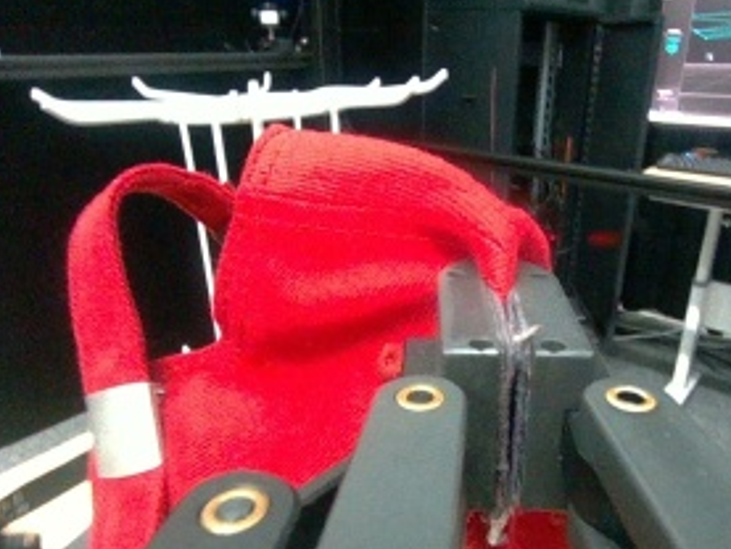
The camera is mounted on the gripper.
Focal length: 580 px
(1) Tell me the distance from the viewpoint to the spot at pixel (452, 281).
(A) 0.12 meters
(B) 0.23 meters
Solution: A
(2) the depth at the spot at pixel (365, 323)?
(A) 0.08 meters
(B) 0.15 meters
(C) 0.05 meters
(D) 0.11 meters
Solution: B
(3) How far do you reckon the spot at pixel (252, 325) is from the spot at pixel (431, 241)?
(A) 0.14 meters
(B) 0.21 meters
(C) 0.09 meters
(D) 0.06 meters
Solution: D
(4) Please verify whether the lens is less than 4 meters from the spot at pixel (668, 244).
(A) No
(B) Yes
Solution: B
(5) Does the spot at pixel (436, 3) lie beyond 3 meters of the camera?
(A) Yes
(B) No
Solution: B
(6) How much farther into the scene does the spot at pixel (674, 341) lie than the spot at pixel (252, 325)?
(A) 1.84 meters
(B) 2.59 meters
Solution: A
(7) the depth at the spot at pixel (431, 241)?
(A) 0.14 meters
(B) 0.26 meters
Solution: A
